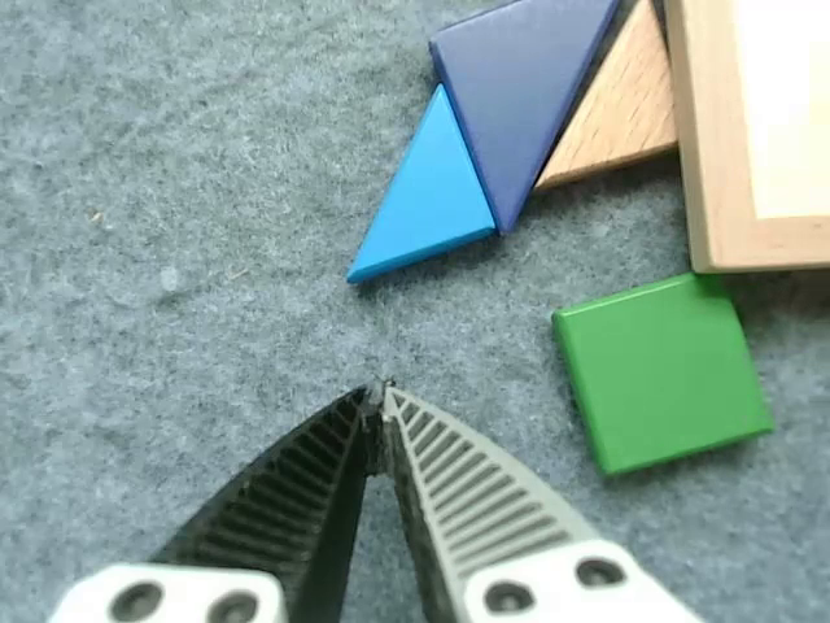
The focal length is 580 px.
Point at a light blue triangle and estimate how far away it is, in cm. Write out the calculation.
Pixel: (429, 196)
Opposite edges: (391, 181), (492, 231)
Size in pixels = √((492 − 391)² + (231 − 181)²) = 113 px
Actual size ≈ 2.4 cm
Depth = focal length × actual size ÷ size in pixels = 580 × 2.4 ÷ 113 = 12.3 cm
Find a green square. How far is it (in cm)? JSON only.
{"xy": [662, 369], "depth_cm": 11.8}
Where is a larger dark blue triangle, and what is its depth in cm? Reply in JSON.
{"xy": [532, 77], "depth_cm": 12.4}
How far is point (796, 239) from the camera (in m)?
0.119
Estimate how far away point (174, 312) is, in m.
0.140
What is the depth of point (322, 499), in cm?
9.5
